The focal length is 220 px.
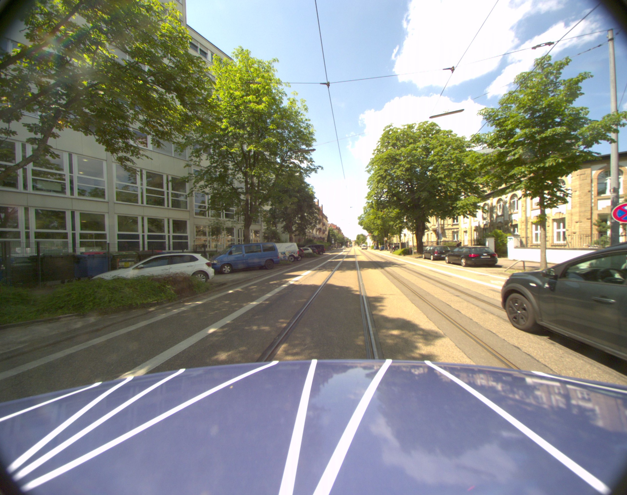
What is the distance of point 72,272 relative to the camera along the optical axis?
32.9ft

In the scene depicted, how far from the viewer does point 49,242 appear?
13.5 m

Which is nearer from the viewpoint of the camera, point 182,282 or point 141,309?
point 141,309

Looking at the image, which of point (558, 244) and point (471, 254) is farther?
point (558, 244)

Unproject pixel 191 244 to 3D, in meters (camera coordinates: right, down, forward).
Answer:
(-11.27, -0.53, 20.12)

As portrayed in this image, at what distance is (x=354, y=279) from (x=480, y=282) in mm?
5317

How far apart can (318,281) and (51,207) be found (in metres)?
17.1

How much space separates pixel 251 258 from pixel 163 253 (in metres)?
9.12

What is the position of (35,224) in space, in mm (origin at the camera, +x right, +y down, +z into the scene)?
(-16571, -1530, 13053)

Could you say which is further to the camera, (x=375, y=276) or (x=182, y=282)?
(x=375, y=276)

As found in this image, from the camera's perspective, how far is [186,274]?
29.0 feet

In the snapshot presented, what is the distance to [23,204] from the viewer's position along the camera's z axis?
1259 centimetres

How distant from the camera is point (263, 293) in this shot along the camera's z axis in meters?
8.10

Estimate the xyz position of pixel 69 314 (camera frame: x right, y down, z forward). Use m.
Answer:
(-5.88, 1.54, 5.27)

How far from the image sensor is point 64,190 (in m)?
14.6

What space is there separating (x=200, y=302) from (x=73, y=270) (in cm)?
794

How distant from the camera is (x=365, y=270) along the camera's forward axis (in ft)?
46.5

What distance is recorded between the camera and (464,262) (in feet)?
48.9

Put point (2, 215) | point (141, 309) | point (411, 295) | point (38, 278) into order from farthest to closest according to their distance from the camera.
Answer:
1. point (2, 215)
2. point (38, 278)
3. point (411, 295)
4. point (141, 309)

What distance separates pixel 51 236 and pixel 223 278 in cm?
1290

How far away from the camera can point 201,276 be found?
30.4 feet

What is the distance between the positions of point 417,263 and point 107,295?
786 inches

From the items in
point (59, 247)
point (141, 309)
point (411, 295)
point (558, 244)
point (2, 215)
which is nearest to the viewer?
point (141, 309)
